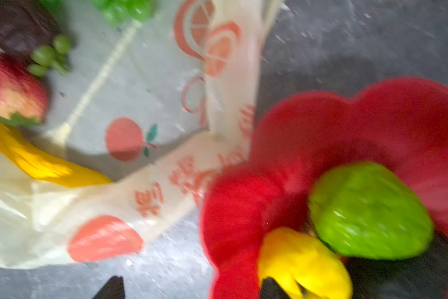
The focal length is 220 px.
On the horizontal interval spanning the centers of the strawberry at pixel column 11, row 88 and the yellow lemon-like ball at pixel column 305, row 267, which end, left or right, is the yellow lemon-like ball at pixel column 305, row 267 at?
Right
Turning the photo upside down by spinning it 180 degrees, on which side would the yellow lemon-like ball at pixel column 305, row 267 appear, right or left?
Left
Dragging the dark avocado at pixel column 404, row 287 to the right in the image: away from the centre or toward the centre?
Away from the centre
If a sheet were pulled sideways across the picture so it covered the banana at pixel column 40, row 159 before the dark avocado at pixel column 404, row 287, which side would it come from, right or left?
Left
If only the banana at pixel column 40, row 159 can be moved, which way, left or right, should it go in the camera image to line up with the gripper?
Right
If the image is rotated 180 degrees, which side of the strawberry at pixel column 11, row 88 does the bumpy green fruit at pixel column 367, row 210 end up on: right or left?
Left
